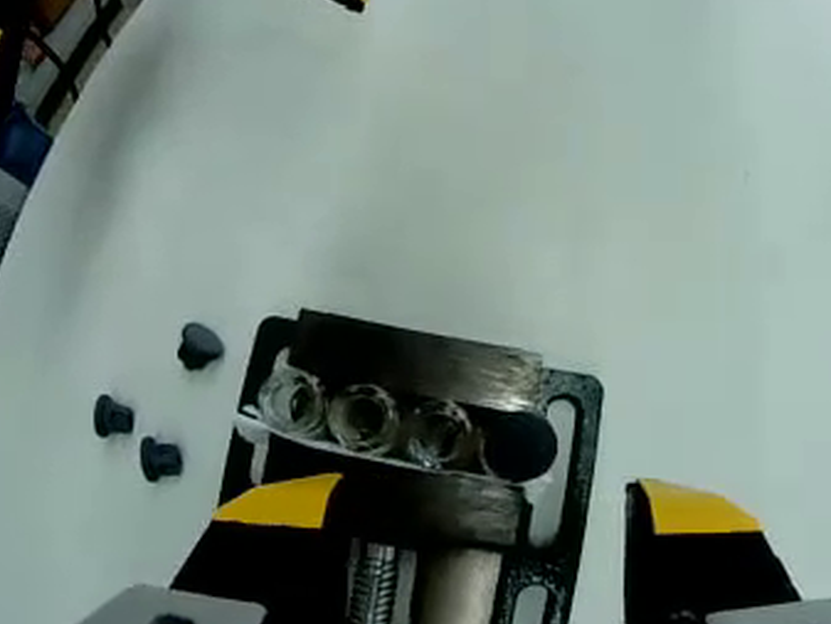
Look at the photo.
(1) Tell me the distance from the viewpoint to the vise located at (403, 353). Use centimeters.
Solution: Around 15.7 centimeters
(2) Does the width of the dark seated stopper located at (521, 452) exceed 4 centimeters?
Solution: No
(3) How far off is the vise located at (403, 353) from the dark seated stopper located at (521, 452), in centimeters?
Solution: Around 5.0 centimeters
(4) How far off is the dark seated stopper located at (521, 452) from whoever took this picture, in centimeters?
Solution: Around 12.7 centimeters
